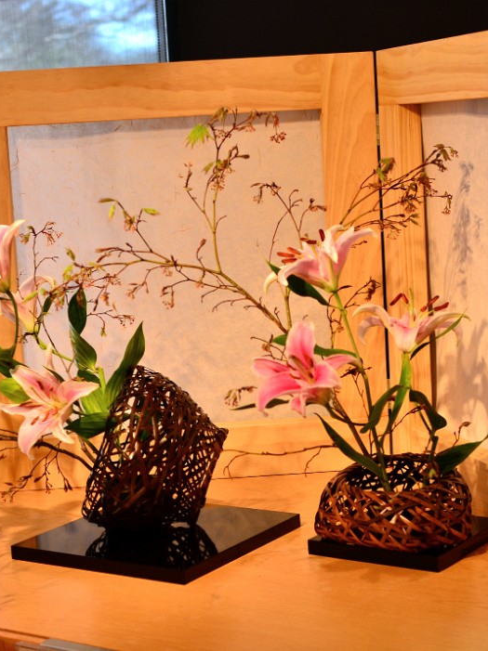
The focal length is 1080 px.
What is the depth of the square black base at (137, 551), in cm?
110.7
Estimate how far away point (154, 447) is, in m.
1.110
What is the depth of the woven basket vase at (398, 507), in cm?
104.0
